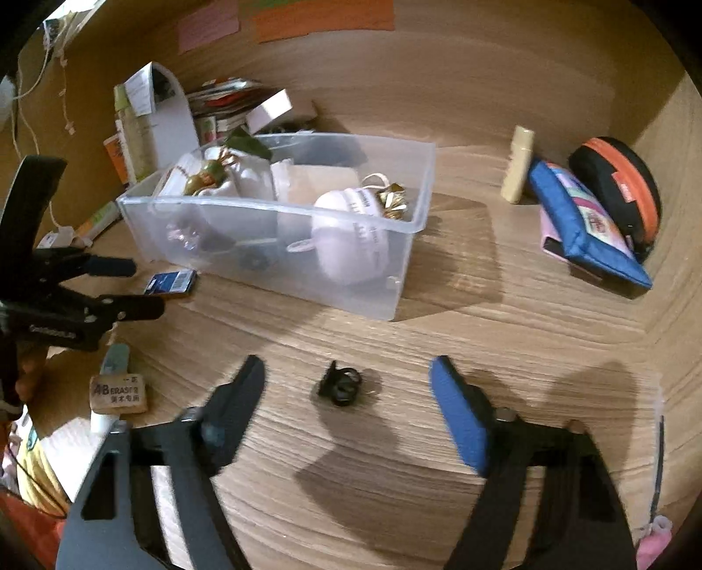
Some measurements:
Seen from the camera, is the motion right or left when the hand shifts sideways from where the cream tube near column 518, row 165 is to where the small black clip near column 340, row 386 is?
left
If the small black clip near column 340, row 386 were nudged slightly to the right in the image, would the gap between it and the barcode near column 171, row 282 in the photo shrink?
no
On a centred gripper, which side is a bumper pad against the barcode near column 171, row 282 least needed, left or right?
right
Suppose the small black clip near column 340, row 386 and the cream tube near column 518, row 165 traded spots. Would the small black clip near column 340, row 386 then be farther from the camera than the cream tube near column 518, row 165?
yes
